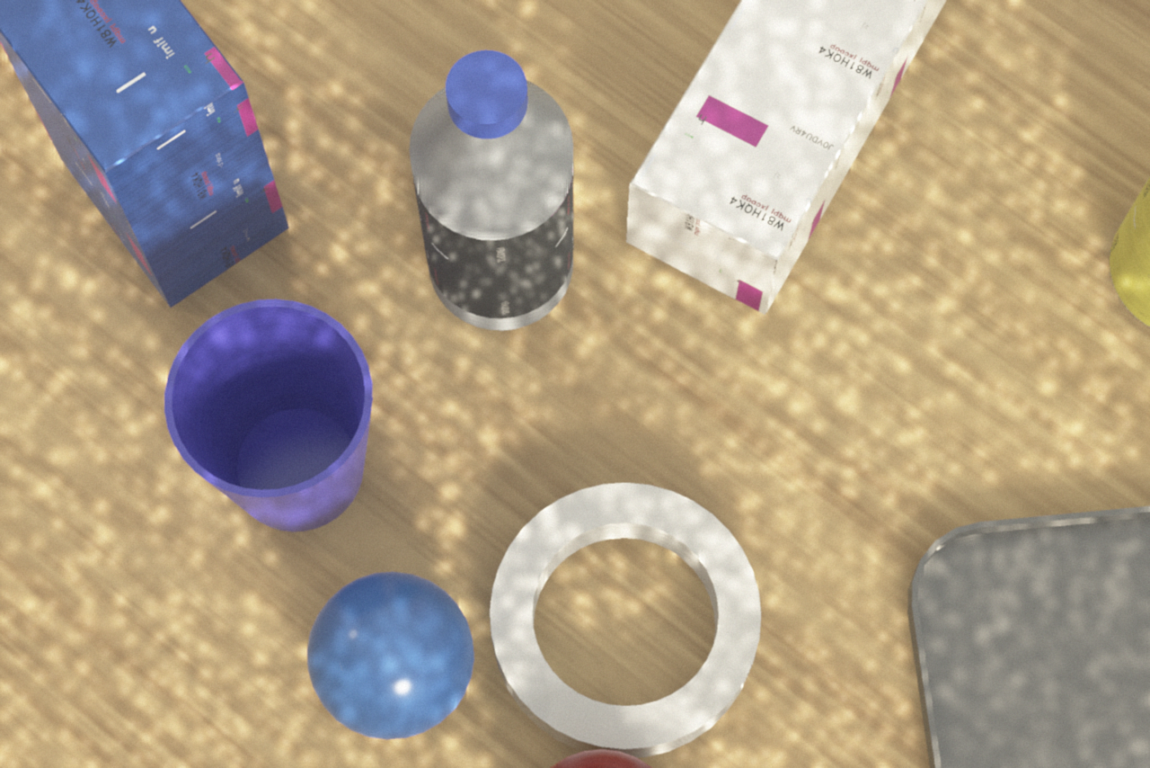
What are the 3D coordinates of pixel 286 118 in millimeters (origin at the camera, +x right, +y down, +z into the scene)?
(-130, -119, 1017)

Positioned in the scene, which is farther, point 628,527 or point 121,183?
point 628,527

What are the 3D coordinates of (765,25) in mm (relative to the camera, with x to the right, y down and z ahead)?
(81, -152, 958)

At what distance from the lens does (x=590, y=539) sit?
0.946 metres

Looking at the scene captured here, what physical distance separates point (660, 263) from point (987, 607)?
205 millimetres

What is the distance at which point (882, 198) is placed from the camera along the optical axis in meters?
1.004

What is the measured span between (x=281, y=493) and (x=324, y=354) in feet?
0.245

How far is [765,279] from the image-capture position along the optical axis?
950 millimetres

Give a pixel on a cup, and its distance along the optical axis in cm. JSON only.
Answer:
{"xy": [273, 411], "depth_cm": 96.6}

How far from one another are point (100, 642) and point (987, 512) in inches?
14.84

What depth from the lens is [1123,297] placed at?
0.980 m

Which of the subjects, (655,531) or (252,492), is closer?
(252,492)

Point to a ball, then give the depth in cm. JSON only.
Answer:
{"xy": [390, 655], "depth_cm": 87.2}

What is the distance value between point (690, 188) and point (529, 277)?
2.99 inches

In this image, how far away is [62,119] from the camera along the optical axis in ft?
2.844

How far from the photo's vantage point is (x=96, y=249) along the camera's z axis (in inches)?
39.24

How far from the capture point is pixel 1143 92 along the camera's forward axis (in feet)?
3.350

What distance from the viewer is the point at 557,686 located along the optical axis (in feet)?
2.988

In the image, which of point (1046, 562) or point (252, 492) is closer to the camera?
point (252, 492)
